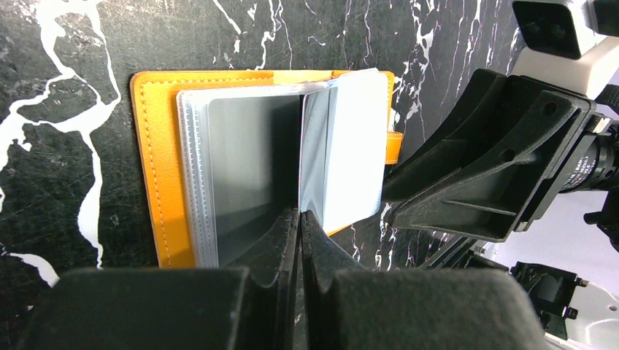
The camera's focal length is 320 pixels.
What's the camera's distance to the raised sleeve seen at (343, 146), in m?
0.17 m

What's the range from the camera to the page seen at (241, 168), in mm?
139 mm

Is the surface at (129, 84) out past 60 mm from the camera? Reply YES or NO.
YES

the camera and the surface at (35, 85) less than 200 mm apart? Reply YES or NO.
YES

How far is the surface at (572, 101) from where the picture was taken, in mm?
170 mm

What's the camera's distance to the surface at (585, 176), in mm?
216 mm

